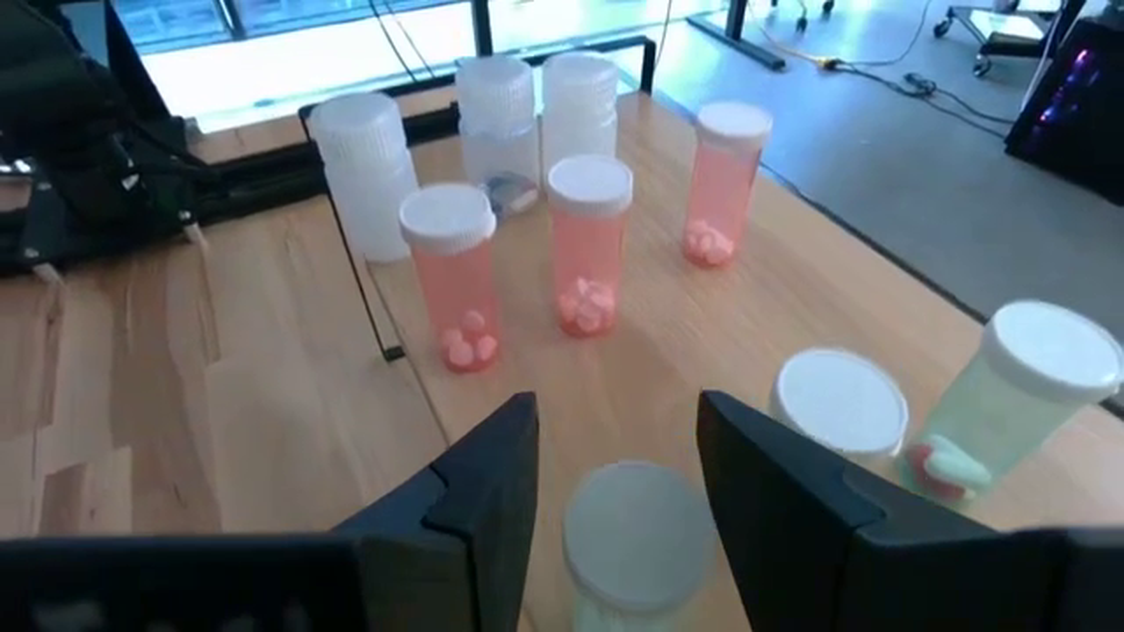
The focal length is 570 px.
* **required jaw opening for the white cap @ 446,218:** 1 inch
* **width of the bottle @ 734,123:** 1 inch
